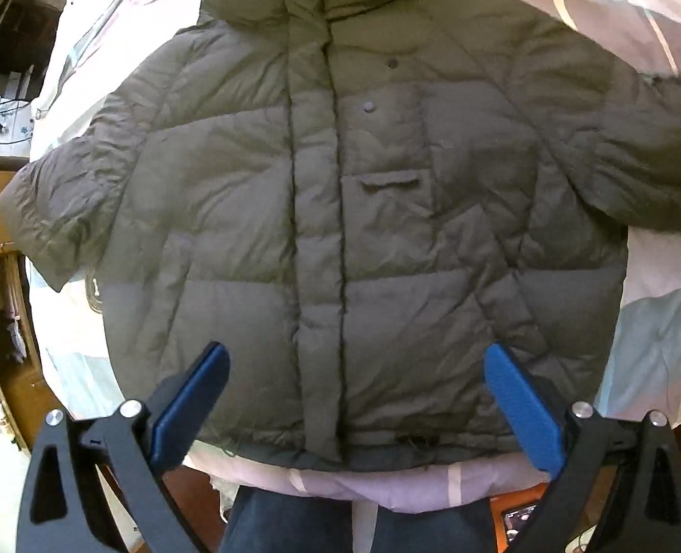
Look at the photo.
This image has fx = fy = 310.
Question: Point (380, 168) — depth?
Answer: Roughly 0.254 m from the viewpoint.

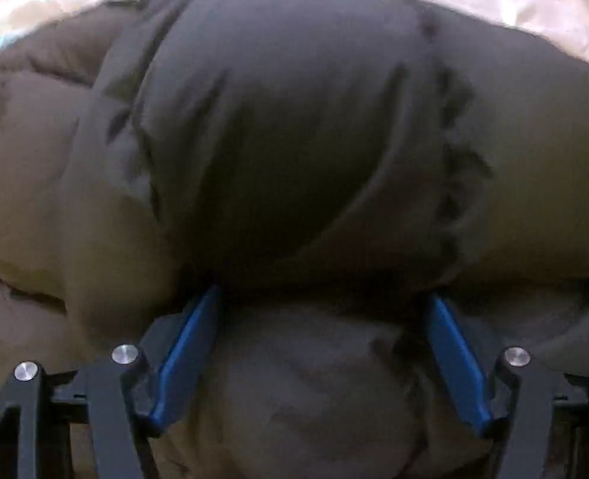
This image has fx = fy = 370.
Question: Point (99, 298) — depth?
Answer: Roughly 0.096 m from the viewpoint.

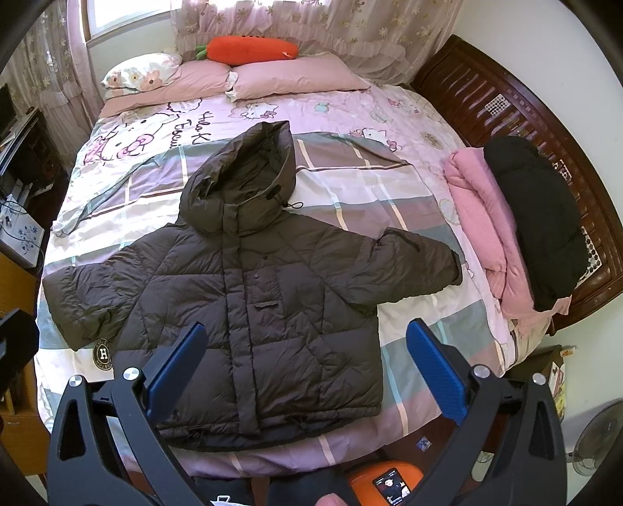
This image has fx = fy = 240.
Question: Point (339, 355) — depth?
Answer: Roughly 0.472 m from the viewpoint.

